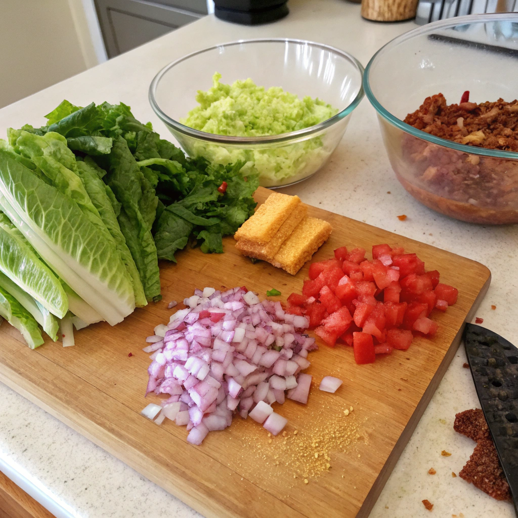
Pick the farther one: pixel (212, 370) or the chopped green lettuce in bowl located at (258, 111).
The chopped green lettuce in bowl located at (258, 111)
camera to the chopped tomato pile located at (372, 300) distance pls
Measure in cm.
55.9 centimetres
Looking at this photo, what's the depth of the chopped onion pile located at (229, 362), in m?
0.531 metres
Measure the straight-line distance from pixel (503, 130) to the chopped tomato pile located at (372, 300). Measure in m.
0.199 metres
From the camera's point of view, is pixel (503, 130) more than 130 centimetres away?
No
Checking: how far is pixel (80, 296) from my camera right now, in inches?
22.7 inches
